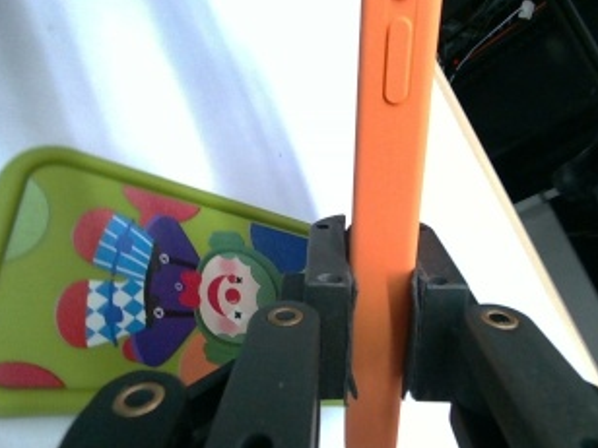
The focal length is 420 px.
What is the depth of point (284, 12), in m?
0.270
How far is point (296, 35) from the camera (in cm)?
26.9
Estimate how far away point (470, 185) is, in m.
0.363
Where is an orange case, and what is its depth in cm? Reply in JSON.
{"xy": [391, 181], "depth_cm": 7.5}
